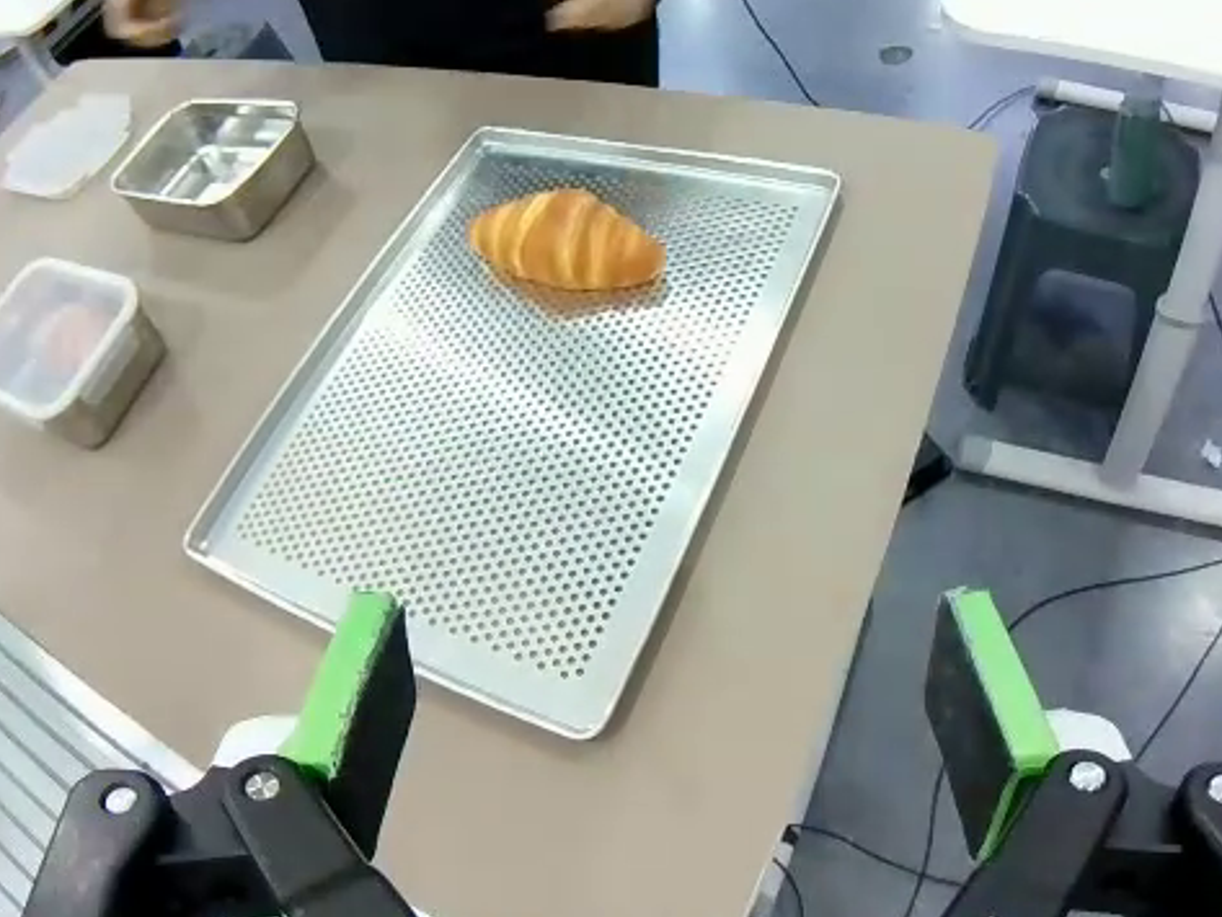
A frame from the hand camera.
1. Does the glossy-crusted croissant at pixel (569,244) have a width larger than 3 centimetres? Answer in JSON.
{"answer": true}
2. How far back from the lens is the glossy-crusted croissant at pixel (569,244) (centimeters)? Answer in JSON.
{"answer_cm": 59.2}
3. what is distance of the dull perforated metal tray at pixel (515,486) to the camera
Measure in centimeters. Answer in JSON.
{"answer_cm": 53.3}
